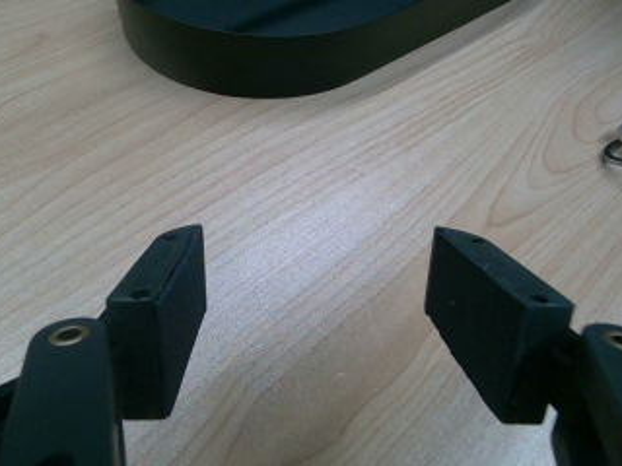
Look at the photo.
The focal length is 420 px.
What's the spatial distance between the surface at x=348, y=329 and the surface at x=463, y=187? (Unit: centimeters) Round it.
~8 cm.
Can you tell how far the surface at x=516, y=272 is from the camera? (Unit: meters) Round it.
~0.08 m.
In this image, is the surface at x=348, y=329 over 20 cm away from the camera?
No.
